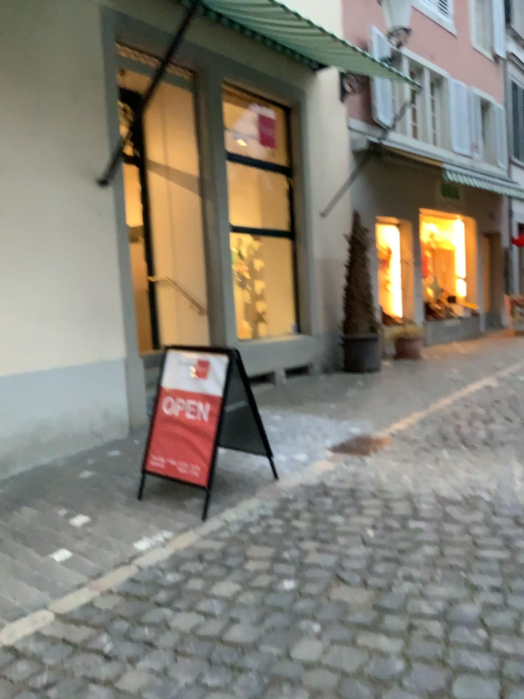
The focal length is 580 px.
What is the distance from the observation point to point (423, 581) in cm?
250

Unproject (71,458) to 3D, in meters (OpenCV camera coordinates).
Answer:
(-1.51, 0.93, 4.63)

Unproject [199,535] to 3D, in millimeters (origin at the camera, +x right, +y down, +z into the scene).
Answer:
(-349, 1095, 3305)

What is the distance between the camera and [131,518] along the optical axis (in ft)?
11.8

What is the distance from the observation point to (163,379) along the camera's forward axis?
155 inches

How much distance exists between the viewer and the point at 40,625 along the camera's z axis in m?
2.53

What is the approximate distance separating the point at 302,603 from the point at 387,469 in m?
1.81

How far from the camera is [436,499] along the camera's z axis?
135 inches

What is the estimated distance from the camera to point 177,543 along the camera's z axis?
127 inches

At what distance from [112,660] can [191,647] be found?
1.00ft

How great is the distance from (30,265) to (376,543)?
134 inches

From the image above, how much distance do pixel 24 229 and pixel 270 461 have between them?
2654mm

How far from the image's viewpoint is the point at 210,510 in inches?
144

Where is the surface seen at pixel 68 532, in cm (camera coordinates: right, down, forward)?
(-114, 112, 344)

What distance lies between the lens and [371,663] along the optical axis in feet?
6.58

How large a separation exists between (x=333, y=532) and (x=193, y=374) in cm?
132

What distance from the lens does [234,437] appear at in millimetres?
4055

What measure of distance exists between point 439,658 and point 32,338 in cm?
383
